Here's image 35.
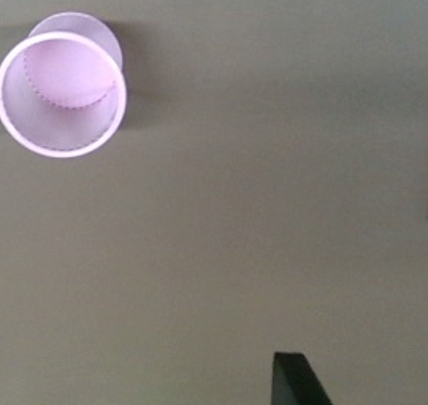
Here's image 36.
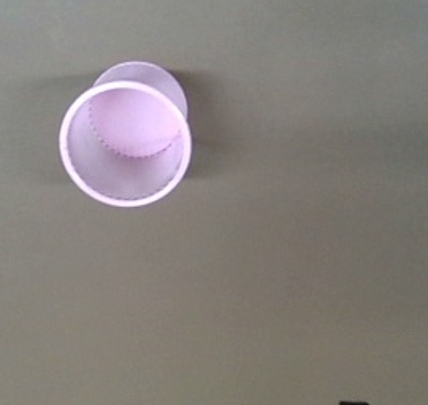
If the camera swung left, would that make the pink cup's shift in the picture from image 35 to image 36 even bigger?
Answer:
Yes.
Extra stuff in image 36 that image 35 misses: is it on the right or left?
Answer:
Left.
